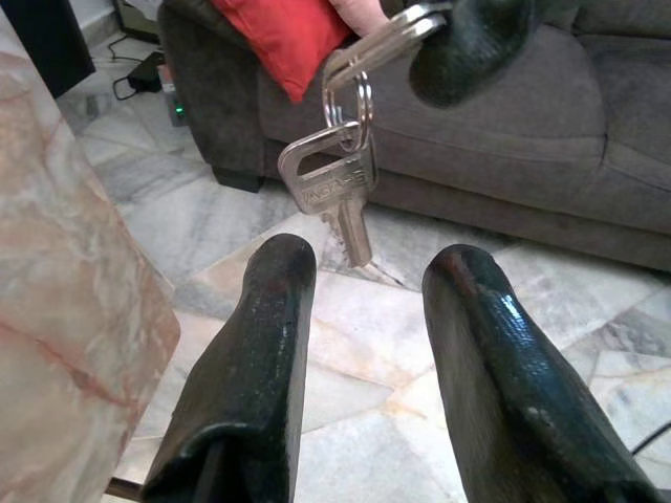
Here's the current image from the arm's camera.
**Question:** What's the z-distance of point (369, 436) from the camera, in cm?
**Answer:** The depth is 76.6 cm.

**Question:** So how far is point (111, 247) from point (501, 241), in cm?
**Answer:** Somewhere around 89.9 cm.

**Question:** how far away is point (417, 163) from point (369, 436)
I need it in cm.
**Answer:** They're about 53.9 cm apart.

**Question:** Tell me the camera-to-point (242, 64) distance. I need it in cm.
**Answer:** It's roughly 80.9 cm from the lens.

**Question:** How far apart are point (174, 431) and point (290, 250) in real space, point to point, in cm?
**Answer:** Estimated: 4.7 cm.

